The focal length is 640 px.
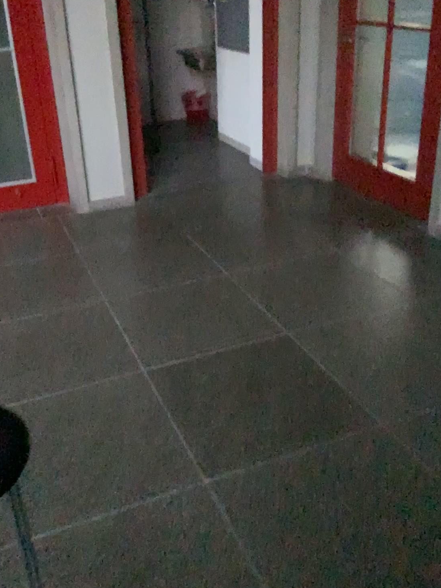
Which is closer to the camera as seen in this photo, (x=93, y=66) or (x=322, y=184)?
(x=93, y=66)

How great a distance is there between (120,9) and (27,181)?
1.32 meters

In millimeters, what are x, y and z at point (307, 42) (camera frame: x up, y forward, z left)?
(1806, 4585, -627)

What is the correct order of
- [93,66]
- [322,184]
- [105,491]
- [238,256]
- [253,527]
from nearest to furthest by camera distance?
[253,527] → [105,491] → [238,256] → [93,66] → [322,184]

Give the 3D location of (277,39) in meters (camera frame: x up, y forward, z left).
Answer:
(1.86, 4.65, -0.42)

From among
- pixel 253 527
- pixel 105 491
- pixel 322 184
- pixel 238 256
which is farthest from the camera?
pixel 322 184

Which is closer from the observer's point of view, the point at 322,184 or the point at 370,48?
the point at 370,48

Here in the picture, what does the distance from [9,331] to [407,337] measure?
5.86 ft

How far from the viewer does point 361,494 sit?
2035mm

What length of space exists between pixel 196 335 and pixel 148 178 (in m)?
2.29

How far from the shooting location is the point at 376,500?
2.01 meters

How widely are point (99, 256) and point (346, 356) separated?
163cm

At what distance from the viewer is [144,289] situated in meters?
3.30

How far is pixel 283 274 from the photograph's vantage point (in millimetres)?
3411

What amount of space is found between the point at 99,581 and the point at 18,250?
243 cm

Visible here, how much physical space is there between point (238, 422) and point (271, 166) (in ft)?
9.82

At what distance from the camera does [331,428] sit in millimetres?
2313

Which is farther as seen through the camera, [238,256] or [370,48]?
[370,48]

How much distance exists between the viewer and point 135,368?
2.68m

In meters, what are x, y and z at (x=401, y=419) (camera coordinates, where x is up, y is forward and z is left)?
(-0.44, 2.34, -0.64)

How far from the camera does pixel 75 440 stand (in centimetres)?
229

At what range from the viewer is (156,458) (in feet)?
7.24

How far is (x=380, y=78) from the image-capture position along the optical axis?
13.6ft
